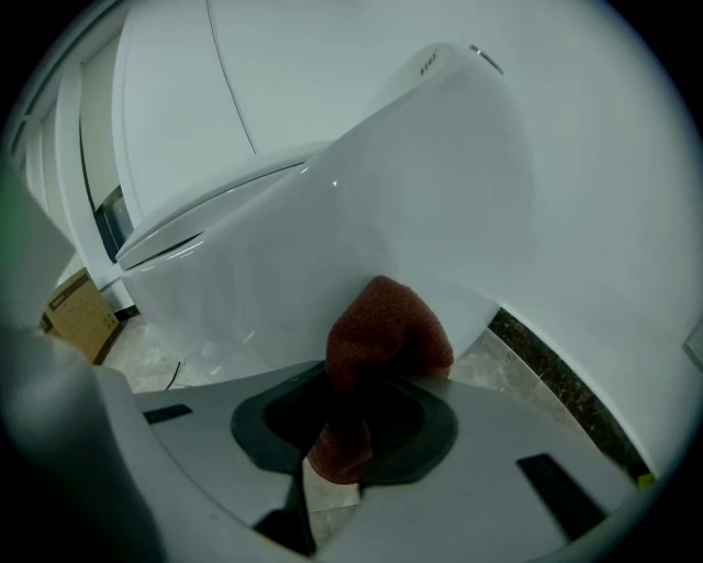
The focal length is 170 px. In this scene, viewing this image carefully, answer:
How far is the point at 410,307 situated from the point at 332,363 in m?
0.05

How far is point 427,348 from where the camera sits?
0.08 metres

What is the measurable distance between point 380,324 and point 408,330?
0.01 metres

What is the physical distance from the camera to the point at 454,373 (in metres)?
0.35

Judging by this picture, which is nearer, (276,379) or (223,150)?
(276,379)

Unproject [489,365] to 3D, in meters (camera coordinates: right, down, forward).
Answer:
(0.375, 0.233, 0.339)

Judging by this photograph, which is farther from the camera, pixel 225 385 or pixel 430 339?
pixel 430 339

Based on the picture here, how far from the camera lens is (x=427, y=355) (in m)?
0.08

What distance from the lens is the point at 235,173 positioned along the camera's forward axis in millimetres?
659

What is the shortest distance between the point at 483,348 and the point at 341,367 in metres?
0.51

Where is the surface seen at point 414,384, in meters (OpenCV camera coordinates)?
(0.031, 0.049, 0.068)

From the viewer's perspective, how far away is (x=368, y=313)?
92mm

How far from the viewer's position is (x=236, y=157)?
24.57 inches

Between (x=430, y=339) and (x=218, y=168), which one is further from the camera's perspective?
(x=218, y=168)

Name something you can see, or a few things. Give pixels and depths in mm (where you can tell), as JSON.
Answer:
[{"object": "bowl", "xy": [331, 220]}, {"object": "red-brown cloth", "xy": [378, 337], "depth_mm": 88}]

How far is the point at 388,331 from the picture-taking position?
87mm

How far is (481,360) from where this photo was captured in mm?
358

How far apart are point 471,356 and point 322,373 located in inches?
18.89
